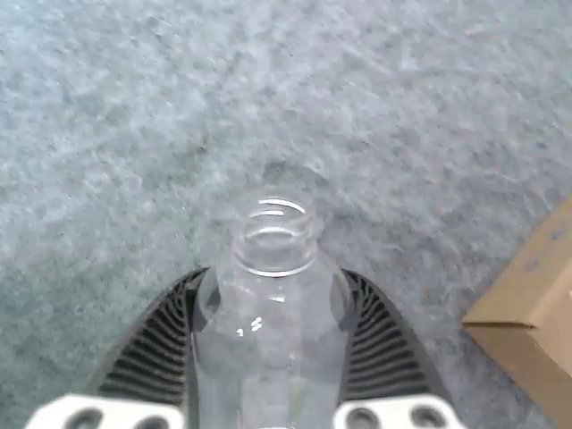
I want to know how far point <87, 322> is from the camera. 193 mm
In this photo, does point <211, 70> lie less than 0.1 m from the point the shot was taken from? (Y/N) N
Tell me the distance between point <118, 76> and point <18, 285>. 121 mm
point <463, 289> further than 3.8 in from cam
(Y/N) Y
